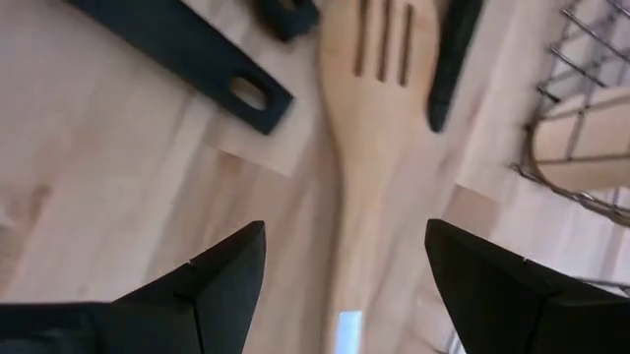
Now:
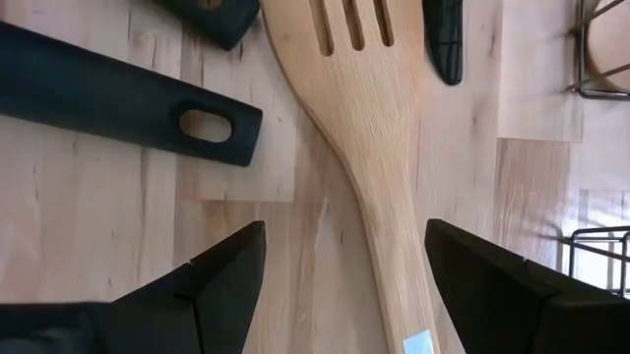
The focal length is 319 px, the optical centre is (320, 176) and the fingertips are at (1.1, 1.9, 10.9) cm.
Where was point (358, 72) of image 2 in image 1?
[374, 97]
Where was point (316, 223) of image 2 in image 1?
[301, 199]
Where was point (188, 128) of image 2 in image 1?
[234, 89]
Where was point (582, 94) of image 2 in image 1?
[520, 173]
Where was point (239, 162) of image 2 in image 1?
[262, 130]
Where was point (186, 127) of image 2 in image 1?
[233, 87]
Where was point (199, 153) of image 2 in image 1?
[236, 111]
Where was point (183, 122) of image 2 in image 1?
[232, 83]
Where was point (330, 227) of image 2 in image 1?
[311, 206]
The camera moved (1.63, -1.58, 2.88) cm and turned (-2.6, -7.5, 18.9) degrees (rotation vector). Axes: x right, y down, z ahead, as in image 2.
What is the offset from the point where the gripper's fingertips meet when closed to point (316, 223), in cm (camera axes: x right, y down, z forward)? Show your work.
Same point in image 1: (301, 199)
Lens distortion: small
Corrected for the turn = (301, 199) rotated by (2.6, 7.5, -18.9) degrees = (348, 183)
Parallax in y = 183 - 223 = -40 px
Pixels from centre = 183 - 176 = 7 px
Depth = (focal length * move down - pixels from centre * move ahead) / parallax = (319 * (-1.58) - 7 * 2.88) / (-40) = (-504.02 - 20.16) / (-40) = -524.18 / (-40) = 13.1 cm
Right of the camera = (x - centre x) * depth / focal length = (316 - 320) * 13.1 / 319 = -0.2 cm
Down from the camera = (y - centre y) * depth / focal length = (223 - 176) * 13.1 / 319 = 1.9 cm
Offset = (right, down, depth) - fingertips = (-0.2, 1.9, 13.1) - (1.1, 1.9, 10.9) = (-1.3, 0.0, 2.2) cm
If I closed now, would that point be between the fingertips? no
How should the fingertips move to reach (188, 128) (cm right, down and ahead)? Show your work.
Same point in image 1: (234, 89)
Lens distortion: small
Corrected for the turn = (234, 89) rotated by (2.6, 7.5, -18.9) degrees = (251, 102)
Parallax in x = 251 - 188 = 63 px
Pixels from centre = 251 - 320 = -69 px
Depth = (focal length * move right - pixels from centre * move ahead) / parallax = (319 * 1.63 - (-69) * 2.88) / 63 = (519.97 - (-198.72)) / 63 = 718.69 / 63 = 11.4 cm
Right of the camera = (x - centre x) * depth / focal length = (188 - 320) * 11.4 / 319 = -4.7 cm
Down from the camera = (y - centre y) * depth / focal length = (128 - 176) * 11.4 / 319 = -1.7 cm
Offset = (right, down, depth) - fingertips = (-4.7, -1.7, 11.4) - (1.1, 1.9, 10.9) = (-5.8, -3.6, 0.5) cm
If I closed now, would that point be between the fingertips? no
